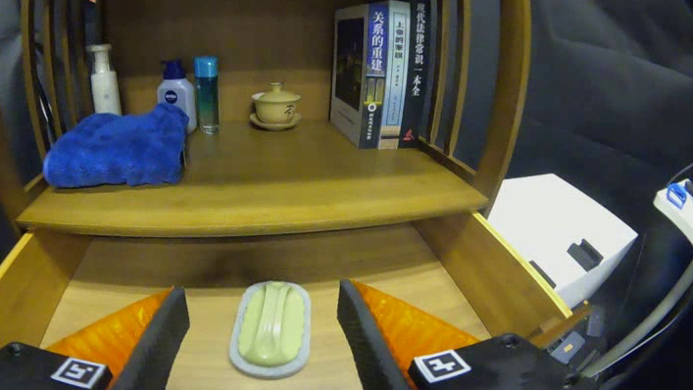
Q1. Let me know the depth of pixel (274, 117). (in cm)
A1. 48.3 cm

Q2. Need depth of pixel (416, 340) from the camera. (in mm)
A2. 104 mm

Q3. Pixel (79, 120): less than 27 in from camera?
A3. Yes

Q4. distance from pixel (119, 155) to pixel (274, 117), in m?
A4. 0.270 m

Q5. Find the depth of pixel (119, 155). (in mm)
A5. 259 mm

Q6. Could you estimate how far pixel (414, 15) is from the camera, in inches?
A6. 14.8 in

